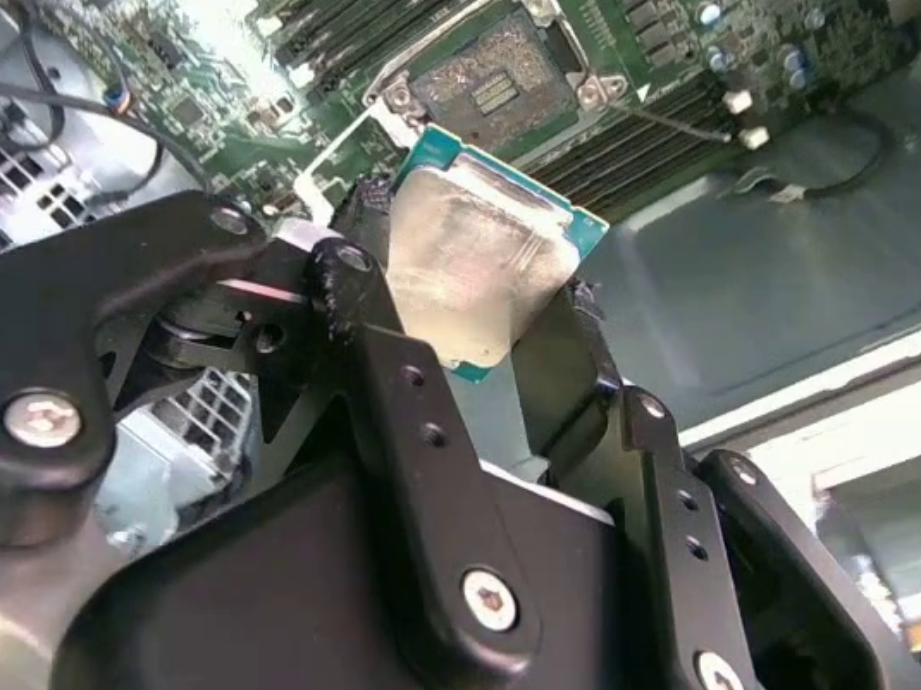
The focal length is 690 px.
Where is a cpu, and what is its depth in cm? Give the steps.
Location: (474, 252)
Edge pixels: (389, 203), (542, 305)
Size in pixels = sqrt((542 - 389)^2 + (305 - 203)^2) = 184 px
Physical size: about 4.1 cm
Depth = focal length * physical size / size in pixels = 690 * 4.1 / 184 = 15.4 cm
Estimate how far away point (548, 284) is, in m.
0.149
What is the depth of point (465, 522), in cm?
6.9
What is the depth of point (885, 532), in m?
0.440
